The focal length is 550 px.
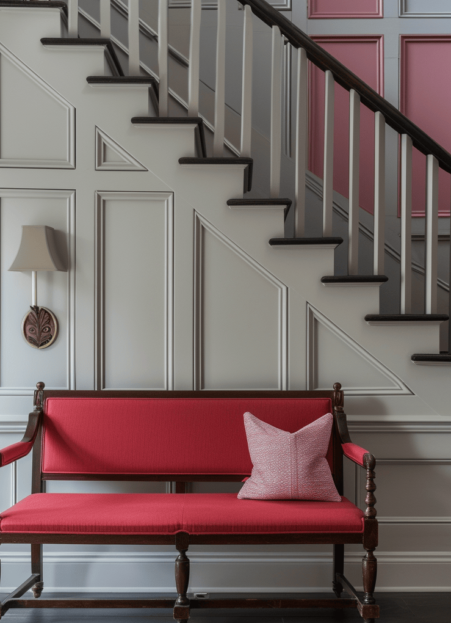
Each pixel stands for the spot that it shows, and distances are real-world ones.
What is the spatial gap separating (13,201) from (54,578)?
1.88 meters

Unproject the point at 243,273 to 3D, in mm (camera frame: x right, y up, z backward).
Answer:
(90, 190, -2807)

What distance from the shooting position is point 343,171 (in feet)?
12.2

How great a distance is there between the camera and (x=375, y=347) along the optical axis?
9.11 ft

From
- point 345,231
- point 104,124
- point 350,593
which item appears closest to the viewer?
point 350,593

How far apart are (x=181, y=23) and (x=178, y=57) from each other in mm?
337

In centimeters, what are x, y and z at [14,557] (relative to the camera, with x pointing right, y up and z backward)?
(-104, -122, -275)

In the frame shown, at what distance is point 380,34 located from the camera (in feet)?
12.3

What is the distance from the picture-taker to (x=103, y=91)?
110 inches

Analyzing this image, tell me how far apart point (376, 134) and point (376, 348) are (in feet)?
3.50

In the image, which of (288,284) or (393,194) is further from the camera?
(393,194)

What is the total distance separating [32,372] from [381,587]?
2.04 metres

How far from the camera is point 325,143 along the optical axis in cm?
278

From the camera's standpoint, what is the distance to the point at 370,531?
2.16 m

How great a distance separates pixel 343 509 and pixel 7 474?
5.43 ft

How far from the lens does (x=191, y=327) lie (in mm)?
2803

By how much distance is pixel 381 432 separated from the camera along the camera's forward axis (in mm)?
2776

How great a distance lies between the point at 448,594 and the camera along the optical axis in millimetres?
2660

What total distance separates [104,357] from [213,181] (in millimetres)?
1048

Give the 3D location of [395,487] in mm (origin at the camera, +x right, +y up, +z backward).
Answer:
(852, -881, -2758)

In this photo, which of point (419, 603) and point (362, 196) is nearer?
point (419, 603)

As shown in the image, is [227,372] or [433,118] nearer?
[227,372]

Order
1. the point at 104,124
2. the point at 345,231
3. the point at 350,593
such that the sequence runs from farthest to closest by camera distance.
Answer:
the point at 345,231
the point at 104,124
the point at 350,593
